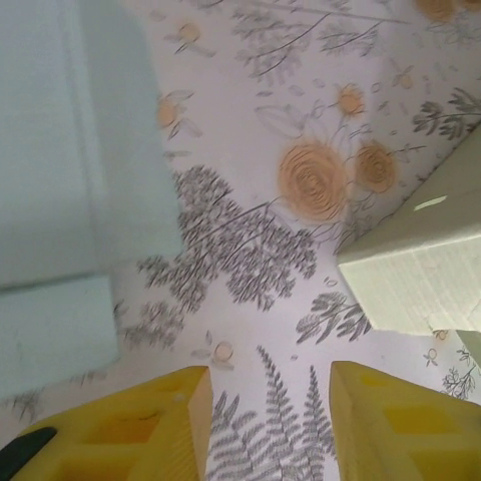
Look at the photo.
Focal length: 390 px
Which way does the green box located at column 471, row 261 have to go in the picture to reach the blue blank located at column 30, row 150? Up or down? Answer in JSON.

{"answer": "up"}

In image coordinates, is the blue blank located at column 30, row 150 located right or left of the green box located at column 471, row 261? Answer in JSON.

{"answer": "left"}

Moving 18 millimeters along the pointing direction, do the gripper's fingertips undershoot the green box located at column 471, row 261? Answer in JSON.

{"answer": true}

